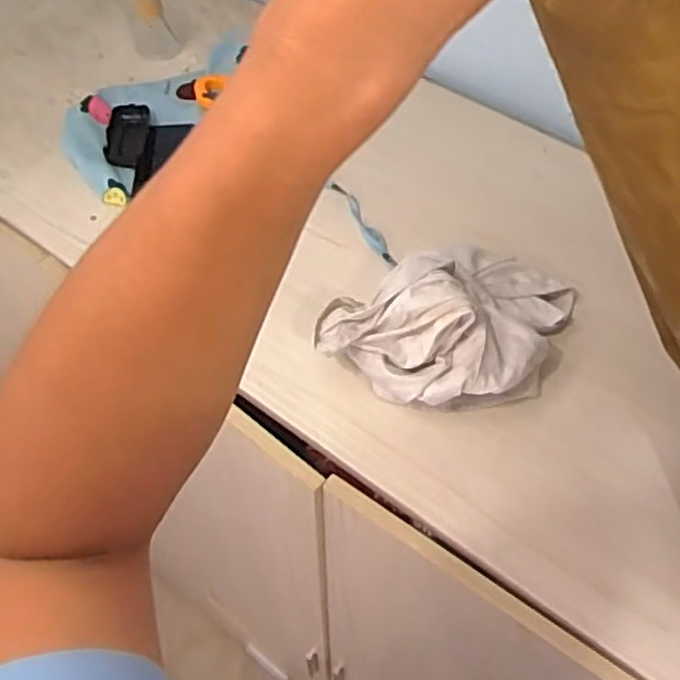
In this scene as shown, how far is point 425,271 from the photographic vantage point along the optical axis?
724 mm

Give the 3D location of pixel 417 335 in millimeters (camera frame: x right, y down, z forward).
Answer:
(78, -5, 709)

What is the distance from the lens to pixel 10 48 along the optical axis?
104.7cm

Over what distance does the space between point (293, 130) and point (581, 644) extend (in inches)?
23.11

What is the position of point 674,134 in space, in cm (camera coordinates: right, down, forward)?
(12.1, -7.4, 25.6)

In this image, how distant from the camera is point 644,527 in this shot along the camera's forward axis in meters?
0.671

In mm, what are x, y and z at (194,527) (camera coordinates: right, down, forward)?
(-420, 539, 2046)

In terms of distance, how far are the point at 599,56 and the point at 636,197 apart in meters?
0.060

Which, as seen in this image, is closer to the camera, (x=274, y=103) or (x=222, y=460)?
(x=274, y=103)

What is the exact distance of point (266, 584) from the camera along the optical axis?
2.053 meters

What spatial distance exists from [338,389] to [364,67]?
0.605 m

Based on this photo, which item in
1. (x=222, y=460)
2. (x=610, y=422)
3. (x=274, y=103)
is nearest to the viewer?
(x=274, y=103)

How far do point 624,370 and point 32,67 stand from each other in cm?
90.6

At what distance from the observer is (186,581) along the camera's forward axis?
2105 mm

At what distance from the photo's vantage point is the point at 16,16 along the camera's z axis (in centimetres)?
108.5

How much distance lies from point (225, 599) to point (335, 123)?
2.117 m

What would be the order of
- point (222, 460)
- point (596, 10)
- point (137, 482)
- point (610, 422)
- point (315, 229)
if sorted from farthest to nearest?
point (222, 460) → point (315, 229) → point (610, 422) → point (137, 482) → point (596, 10)

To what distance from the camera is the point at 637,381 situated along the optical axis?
744 millimetres

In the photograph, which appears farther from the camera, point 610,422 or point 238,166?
point 610,422

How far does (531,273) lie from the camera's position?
0.790 metres

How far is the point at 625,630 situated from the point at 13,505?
22.05 inches

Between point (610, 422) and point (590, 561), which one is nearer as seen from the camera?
point (590, 561)

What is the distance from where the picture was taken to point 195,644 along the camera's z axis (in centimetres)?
216.6
